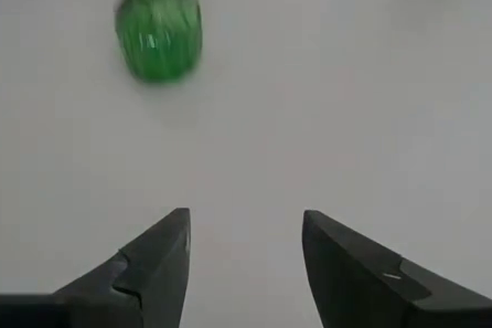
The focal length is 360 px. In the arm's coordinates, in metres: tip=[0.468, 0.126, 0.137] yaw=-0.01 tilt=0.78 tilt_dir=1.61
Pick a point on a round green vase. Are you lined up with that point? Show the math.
Round green vase: at (159, 14)
Going straight down, the gripper lands at: (242, 274)
Gap right in the image ≈ -0.056 m
Gap up in the image ≈ 0.169 m
Image right, in the arm's axes = (cos(yaw), sin(yaw)) = (cos(-0.01), sin(-0.01)) = (1.000, -0.010)
Image up, in the arm's axes = (-sin(yaw), cos(yaw)) = (0.010, 1.000)
Move = gap right * image right + gap up * image up = -0.056 * (1.000, -0.010) + 0.169 * (0.010, 1.000) = (-0.054, 0.170) m
New position = tip + move = (0.468, 0.126) + (-0.054, 0.170) = (0.414, 0.296) m
Distance to move = sqrt((-0.054)^2 + 0.170^2) = 0.178 m
Lined up (within 0.02 m)? 0.178 >= 0.02, so no
